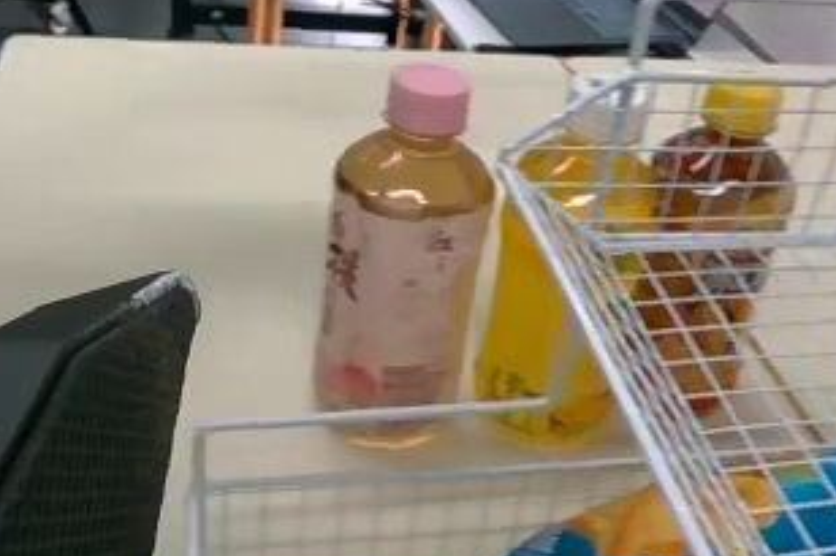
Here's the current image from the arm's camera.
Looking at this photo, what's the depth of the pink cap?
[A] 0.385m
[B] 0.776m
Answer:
[A] 0.385m
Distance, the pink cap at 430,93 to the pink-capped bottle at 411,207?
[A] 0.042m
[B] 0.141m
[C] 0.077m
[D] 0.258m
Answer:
[A] 0.042m
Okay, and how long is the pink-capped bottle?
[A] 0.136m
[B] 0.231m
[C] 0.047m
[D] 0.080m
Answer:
[A] 0.136m
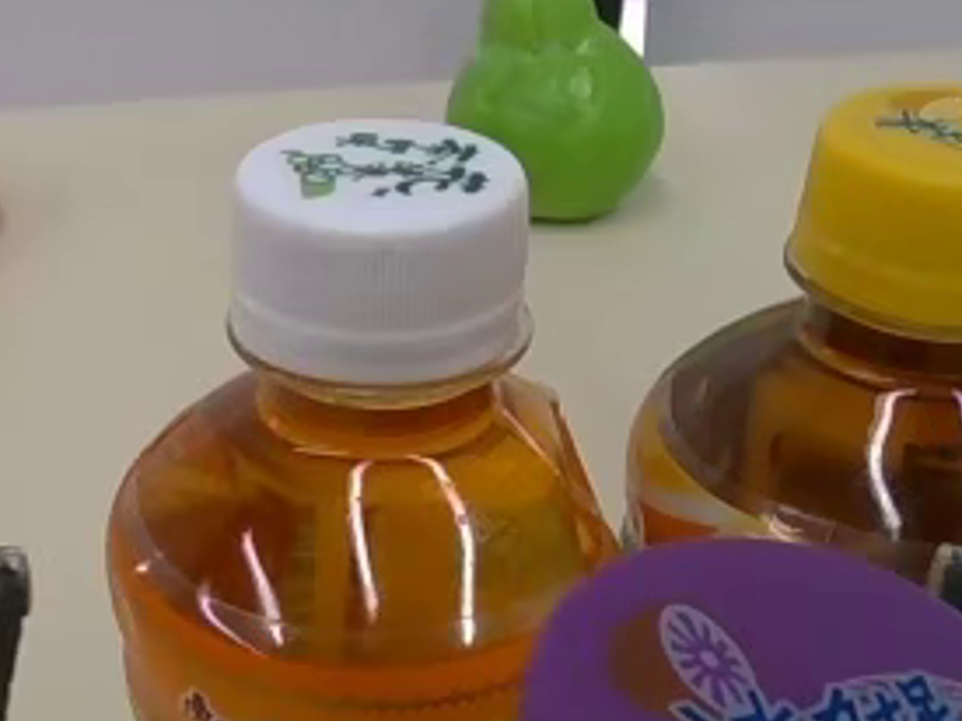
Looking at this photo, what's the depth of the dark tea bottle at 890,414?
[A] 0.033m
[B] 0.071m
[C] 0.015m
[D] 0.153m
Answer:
[D] 0.153m
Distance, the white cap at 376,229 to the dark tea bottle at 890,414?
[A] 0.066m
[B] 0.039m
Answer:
[A] 0.066m
